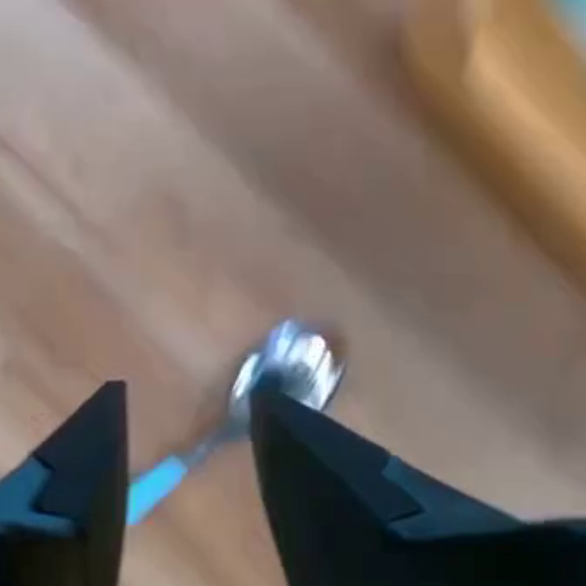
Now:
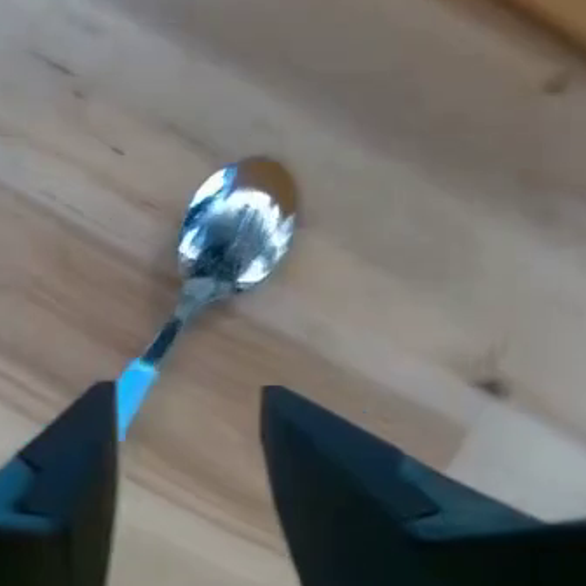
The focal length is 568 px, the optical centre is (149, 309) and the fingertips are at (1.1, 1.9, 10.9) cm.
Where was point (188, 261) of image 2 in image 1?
[239, 395]
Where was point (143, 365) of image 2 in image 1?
[177, 461]
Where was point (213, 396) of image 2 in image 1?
[228, 501]
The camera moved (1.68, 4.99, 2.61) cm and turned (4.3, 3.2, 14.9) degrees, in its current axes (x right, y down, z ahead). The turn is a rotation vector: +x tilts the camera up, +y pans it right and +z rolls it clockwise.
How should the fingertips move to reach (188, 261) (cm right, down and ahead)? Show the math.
Match in image 1: (239, 395)
Lens distortion: small
Corrected for the turn = (239, 395) rotated by (-4.3, -3.2, -14.9) degrees = (233, 416)
Disparity in y = 416 - 261 = 155 px
Pixels from centre = 416 - 309 = 107 px
Depth = (focal length * move down - pixels from centre * move ahead) / disparity = (568 * 4.99 - 107 * 2.61) / 155 = (2834.32 - 279.27) / 155 = 2555.05 / 155 = 16.5 cm
Right of the camera = (x - centre x) * depth / focal length = (188 - 149) * 16.5 / 568 = 1.1 cm
Down from the camera = (y - centre y) * depth / focal length = (261 - 309) * 16.5 / 568 = -1.4 cm
Offset = (right, down, depth) - fingertips = (1.1, -1.4, 16.5) - (1.1, 1.9, 10.9) = (0.0, -3.3, 5.6) cm
If I closed now, would that point be between the fingertips? no
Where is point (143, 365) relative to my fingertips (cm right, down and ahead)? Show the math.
Match in image 1: (177, 461)
Lens distortion: small
Corrected for the turn = (177, 461) rotated by (-4.3, -3.2, -14.9) degrees = (190, 498)
Disparity in y = 498 - 365 = 133 px
Pixels from centre = 498 - 309 = 189 px
Depth = (focal length * move down - pixels from centre * move ahead) / disparity = (568 * 4.99 - 189 * 2.61) / 133 = (2834.32 - 493.29) / 133 = 2341.03 / 133 = 17.6 cm
Right of the camera = (x - centre x) * depth / focal length = (143 - 149) * 17.6 / 568 = -0.2 cm
Down from the camera = (y - centre y) * depth / focal length = (365 - 309) * 17.6 / 568 = 1.7 cm
Offset = (right, down, depth) - fingertips = (-0.2, 1.7, 17.6) - (1.1, 1.9, 10.9) = (-1.3, -0.2, 6.7) cm
If I closed now, would that point be between the fingertips? no
